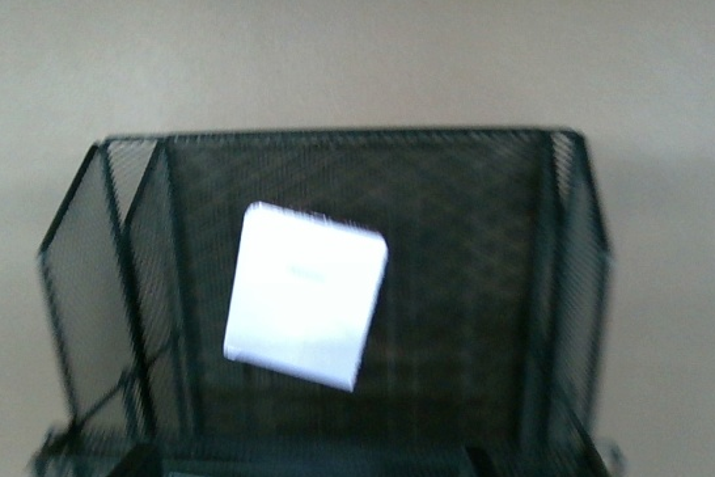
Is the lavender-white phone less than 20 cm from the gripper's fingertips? Yes
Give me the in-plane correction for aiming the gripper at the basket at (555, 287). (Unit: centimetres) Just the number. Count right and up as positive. [+12.4, +4.0]
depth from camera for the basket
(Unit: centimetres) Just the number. 27.4
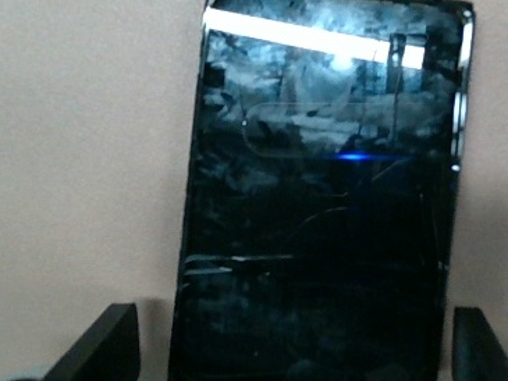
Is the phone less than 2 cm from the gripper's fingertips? No
